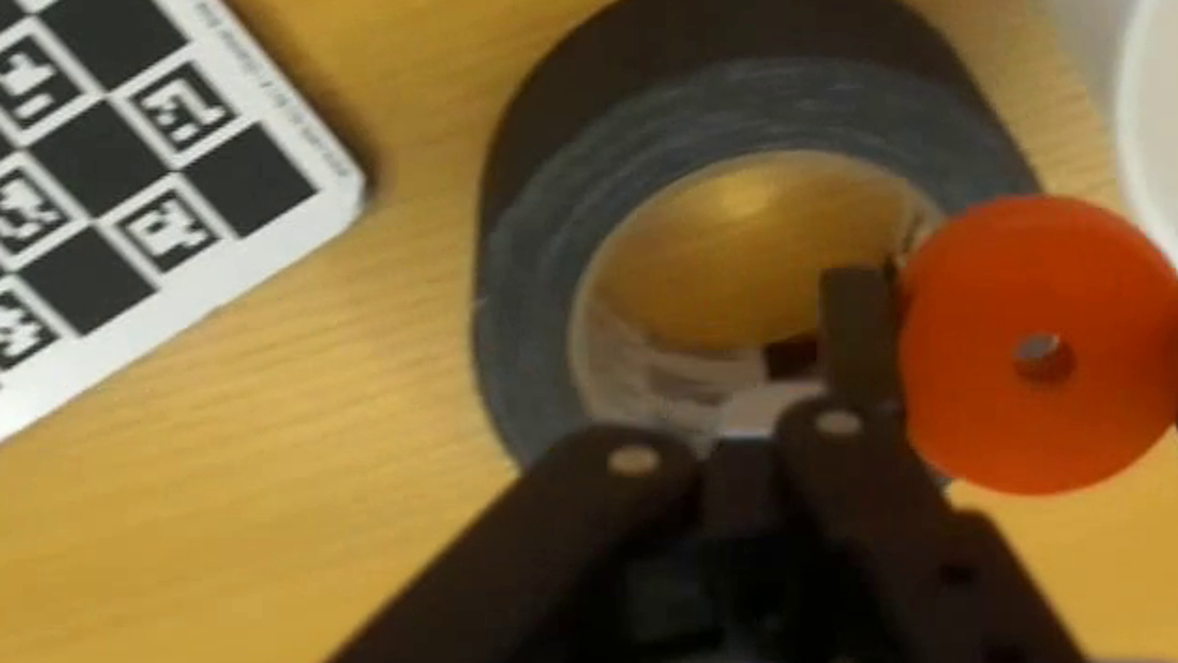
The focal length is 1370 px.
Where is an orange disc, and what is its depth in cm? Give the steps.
Location: (1045, 427)
Opposite edges: (1045, 195), (1045, 495)
Span in the image = 495 − 195 = 300 px
Real span ≈ 3.6 cm
Distance from the camera = focal length × real span / span in the image = 1370 × 3.6 / 300 = 16.4 cm
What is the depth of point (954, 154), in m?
0.261
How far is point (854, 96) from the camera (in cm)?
25.2
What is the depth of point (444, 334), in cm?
32.0
